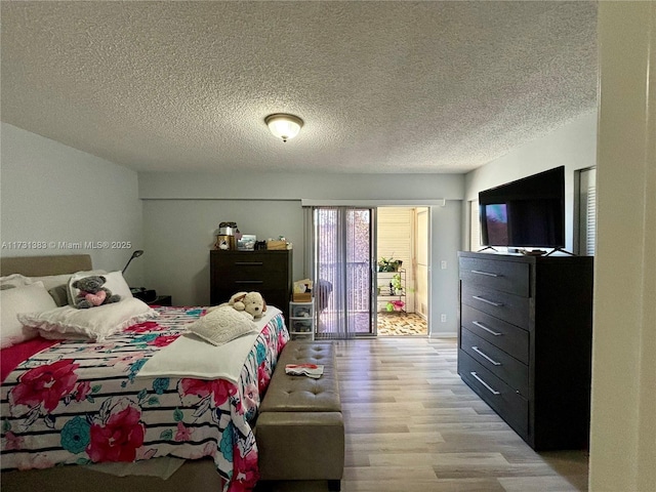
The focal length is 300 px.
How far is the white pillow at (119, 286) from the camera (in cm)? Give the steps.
Endpoints: (110, 272), (122, 299)
Actual size ~ 26.7 cm
Size in pixels = sqrt((122 - 110)**2 + (299 - 272)**2) = 30 px
Distance from the camera = focal length * actual size / size in pixels = 300 * 26.7 / 30 = 267.0 cm
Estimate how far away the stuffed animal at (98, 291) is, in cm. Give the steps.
Endpoints: (73, 305), (120, 296)
Actual size ~ 36.7 cm
Size in pixels = sqrt((120 - 73)**2 + (305 - 296)**2) = 48 px
Distance from the camera = focal length * actual size / size in pixels = 300 * 36.7 / 48 = 229.4 cm
